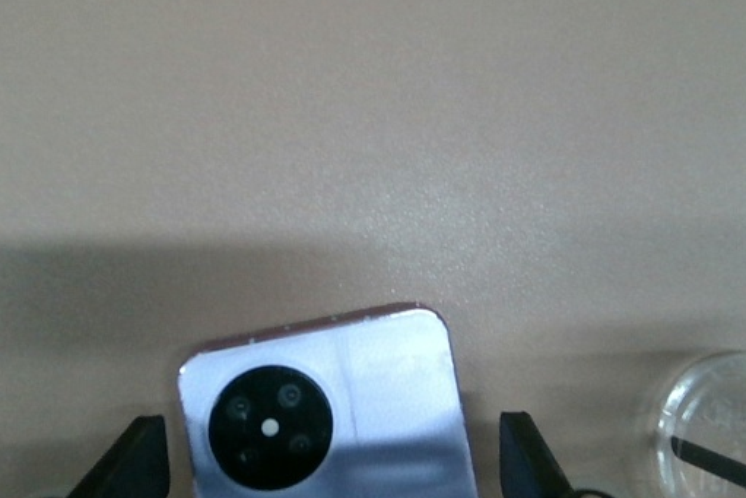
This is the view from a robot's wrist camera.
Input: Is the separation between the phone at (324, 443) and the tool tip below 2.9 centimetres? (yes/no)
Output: yes
